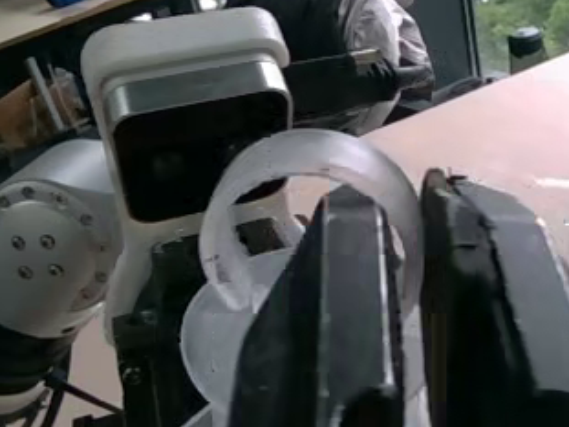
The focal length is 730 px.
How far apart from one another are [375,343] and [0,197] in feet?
0.794

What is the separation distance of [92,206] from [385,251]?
21.0 cm

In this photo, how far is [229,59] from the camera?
168 millimetres

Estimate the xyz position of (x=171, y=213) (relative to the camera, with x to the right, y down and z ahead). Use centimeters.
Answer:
(-2.8, 0.0, 18.3)

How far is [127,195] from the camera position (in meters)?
0.176

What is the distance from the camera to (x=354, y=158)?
0.097 metres

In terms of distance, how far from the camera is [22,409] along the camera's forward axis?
0.329 metres

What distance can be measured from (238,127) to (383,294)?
105 millimetres

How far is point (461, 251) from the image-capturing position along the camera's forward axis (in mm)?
76

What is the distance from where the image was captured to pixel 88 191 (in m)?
0.270

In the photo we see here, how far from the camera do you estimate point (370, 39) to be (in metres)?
0.986

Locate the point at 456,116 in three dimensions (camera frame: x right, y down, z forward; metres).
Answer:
(0.169, -0.095, 0.703)

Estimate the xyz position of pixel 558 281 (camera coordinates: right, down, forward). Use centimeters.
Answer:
(2.7, 0.7, 7.1)

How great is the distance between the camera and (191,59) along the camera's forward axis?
16.7 cm

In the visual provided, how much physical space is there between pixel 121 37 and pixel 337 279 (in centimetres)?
12.0

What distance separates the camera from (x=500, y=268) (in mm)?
72
